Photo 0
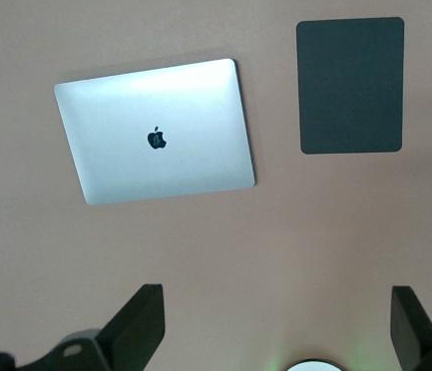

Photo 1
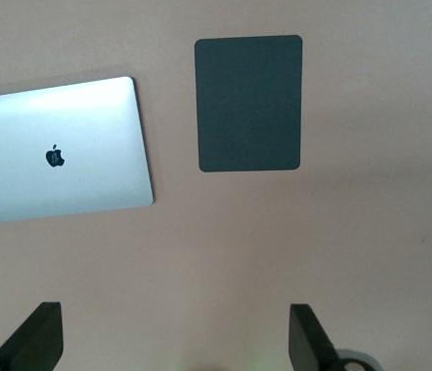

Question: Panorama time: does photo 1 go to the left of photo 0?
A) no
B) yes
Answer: A

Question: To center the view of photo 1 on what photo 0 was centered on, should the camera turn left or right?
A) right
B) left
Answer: B

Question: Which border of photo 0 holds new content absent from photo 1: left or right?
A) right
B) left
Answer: B

